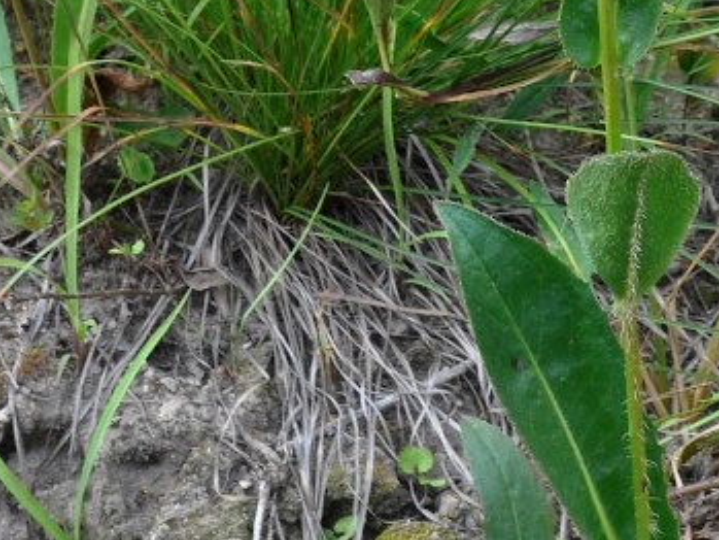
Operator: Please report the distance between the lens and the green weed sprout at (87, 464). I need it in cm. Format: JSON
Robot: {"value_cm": 71.6}
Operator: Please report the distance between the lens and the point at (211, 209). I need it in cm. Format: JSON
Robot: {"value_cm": 79.6}
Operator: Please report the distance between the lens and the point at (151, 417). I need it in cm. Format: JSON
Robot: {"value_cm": 75.1}
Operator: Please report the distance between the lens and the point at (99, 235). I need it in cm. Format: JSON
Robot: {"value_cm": 79.6}
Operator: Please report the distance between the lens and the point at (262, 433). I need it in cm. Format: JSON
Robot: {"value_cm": 75.5}
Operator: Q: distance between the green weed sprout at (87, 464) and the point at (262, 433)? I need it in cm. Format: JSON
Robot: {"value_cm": 5.8}
